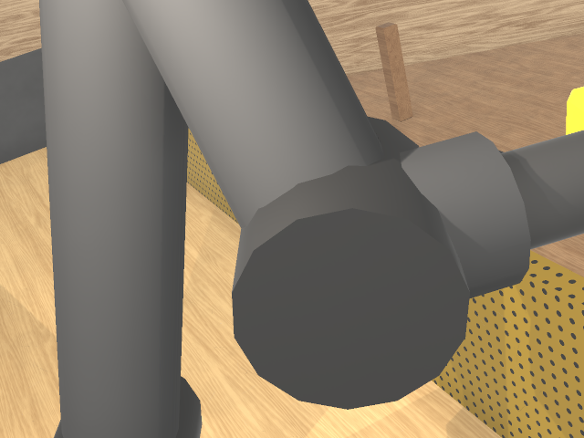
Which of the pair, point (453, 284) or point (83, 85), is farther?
point (83, 85)

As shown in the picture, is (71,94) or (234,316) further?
(71,94)

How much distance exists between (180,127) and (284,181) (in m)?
0.10

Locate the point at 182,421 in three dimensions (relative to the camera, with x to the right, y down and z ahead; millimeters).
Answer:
(-70, 128, 538)

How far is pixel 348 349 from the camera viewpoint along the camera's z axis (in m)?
0.33

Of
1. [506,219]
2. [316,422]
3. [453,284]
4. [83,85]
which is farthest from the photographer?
[316,422]

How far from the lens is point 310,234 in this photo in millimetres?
311

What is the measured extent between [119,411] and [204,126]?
202 millimetres

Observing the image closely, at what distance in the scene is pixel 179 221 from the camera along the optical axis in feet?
1.46

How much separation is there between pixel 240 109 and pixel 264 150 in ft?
0.06

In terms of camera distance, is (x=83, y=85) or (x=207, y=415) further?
(x=207, y=415)

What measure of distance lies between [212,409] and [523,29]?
117.69 inches

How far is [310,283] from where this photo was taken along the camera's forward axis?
32.1 cm

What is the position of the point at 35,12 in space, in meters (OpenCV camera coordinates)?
(-1.095, -0.881, 3.616)

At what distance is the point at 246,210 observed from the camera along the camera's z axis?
35.1 centimetres

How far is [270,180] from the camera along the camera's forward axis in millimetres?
338

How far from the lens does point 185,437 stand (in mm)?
534

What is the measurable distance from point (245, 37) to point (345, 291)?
0.11 meters

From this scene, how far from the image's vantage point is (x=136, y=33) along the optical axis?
377 mm

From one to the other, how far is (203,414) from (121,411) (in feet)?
0.94

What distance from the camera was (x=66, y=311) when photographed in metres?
0.45

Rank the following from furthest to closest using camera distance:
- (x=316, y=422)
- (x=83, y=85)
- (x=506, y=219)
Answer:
(x=316, y=422) > (x=83, y=85) > (x=506, y=219)

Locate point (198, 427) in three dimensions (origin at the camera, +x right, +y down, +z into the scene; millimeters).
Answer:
(-63, 139, 567)
